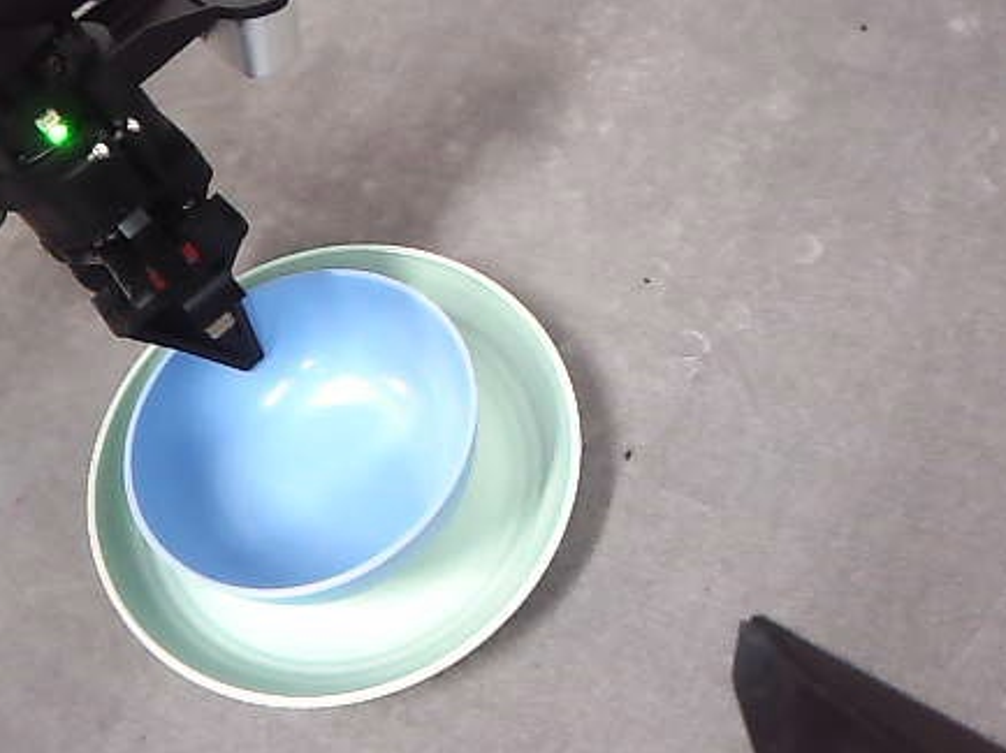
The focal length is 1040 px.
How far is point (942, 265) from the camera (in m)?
0.416
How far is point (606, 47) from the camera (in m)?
0.509
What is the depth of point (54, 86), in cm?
31.4
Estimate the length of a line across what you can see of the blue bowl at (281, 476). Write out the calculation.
Real size ≈ 13.5 cm
Opposite edges: (165, 553), (448, 320)
Size in pixels = √((448 - 165)² + (553 - 320)²) = 367 px
